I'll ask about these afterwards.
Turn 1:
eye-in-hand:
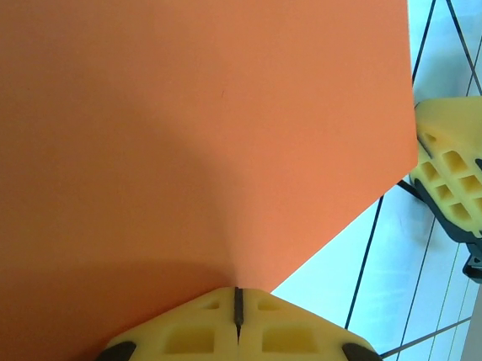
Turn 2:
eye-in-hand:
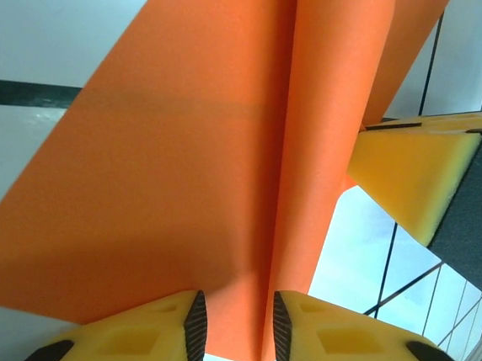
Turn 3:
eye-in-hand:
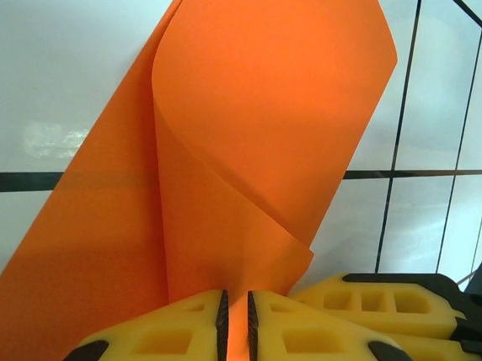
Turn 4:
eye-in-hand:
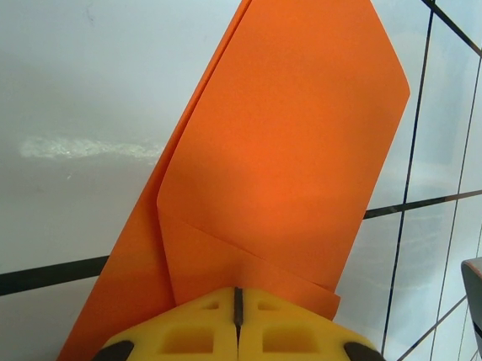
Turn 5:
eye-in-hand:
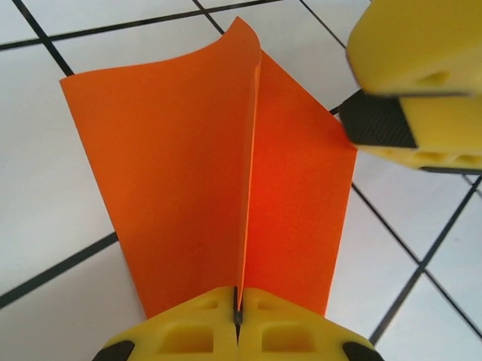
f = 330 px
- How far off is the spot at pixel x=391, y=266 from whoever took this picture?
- Around 174 mm.
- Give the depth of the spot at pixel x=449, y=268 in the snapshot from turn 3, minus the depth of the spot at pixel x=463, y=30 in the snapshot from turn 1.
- 67 mm.
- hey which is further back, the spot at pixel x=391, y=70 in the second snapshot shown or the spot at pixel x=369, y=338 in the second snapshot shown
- The spot at pixel x=391, y=70 in the second snapshot shown.
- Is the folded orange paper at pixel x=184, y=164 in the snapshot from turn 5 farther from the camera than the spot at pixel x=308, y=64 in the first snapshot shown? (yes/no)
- Yes.
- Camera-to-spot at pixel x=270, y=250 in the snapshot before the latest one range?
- Around 105 mm.
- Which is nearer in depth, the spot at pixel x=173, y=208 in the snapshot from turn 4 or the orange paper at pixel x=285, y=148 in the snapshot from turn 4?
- The spot at pixel x=173, y=208 in the snapshot from turn 4.
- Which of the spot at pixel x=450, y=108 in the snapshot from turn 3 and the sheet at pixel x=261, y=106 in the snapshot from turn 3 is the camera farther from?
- The spot at pixel x=450, y=108 in the snapshot from turn 3.
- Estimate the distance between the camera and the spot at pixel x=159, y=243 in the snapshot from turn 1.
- Around 73 mm.
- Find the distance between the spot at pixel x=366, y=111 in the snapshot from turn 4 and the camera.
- Around 134 mm.
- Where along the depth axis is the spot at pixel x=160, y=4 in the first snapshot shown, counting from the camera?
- Around 65 mm.
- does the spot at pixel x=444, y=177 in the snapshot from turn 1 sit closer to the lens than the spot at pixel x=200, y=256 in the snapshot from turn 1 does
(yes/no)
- No.
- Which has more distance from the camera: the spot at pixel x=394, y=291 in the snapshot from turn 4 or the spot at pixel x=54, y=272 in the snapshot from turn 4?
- The spot at pixel x=394, y=291 in the snapshot from turn 4.
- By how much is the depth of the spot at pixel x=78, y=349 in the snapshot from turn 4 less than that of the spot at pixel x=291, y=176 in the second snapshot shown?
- 29 mm.
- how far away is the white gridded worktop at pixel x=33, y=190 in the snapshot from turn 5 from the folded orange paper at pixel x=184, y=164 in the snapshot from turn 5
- Around 61 mm.
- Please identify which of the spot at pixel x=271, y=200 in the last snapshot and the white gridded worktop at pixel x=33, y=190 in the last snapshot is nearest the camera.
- The white gridded worktop at pixel x=33, y=190 in the last snapshot.
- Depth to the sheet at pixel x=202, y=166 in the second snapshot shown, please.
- Around 84 mm.
